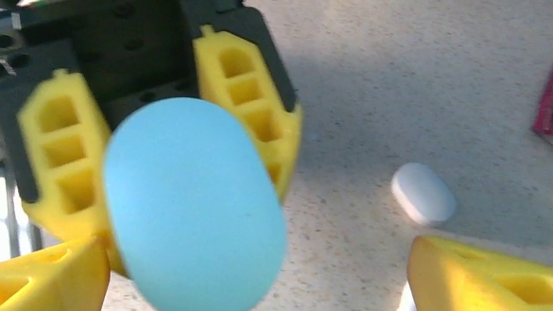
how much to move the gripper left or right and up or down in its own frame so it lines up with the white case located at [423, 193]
15.1 centimetres right; 13.3 centimetres down
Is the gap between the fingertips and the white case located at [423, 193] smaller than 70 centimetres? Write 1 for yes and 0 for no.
1
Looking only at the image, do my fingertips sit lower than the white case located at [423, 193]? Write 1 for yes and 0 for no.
1
